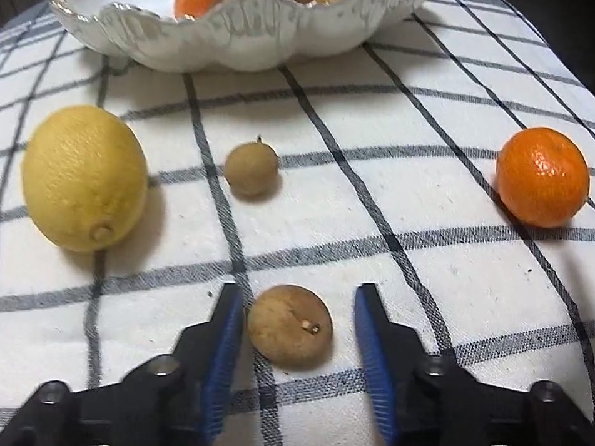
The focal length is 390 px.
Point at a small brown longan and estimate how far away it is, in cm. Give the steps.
Position in the image: (289, 326)
Endpoints: (246, 327), (332, 327)
Size in the image = 332 − 246 = 86 px
Real size ≈ 2.6 cm
Distance = focal length × real size / size in the image = 390 × 2.6 / 86 = 11.8 cm
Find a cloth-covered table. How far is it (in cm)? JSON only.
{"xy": [428, 122], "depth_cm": 19.8}
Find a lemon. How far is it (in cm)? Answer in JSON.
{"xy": [84, 178], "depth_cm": 11.7}
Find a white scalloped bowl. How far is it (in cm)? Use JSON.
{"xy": [153, 34], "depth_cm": 15.9}
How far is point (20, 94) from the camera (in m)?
0.225
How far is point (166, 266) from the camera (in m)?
0.144
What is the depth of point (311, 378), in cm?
11.8
